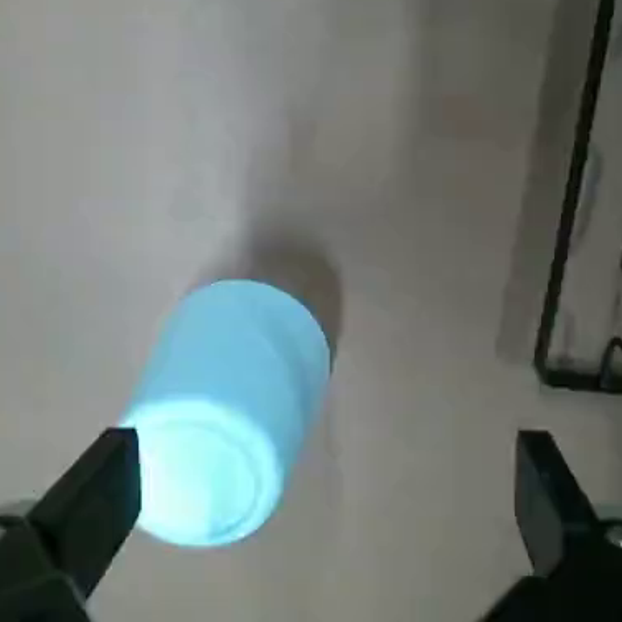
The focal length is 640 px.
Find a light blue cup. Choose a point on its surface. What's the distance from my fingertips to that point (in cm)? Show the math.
Where the fingertips would meet: pixel (332, 442), depth ≈ 15.6 cm
Light blue cup: pixel (225, 406), depth ≈ 18.7 cm
Ahead = object depth - fingertip depth = 18.7 - 15.6 = 3.1 cm
Right of the fingertips ≈ -3.3 cm
Down from the fingertips ≈ 0.0 cm
Distance = sqrt(ahead^2 + right^2 + down^2) = sqrt(3.1^2 + (-3.3)^2 + 0.0^2) = 4.5 cm
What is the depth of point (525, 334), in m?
0.277
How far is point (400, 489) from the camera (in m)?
0.299
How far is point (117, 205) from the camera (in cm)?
26.4
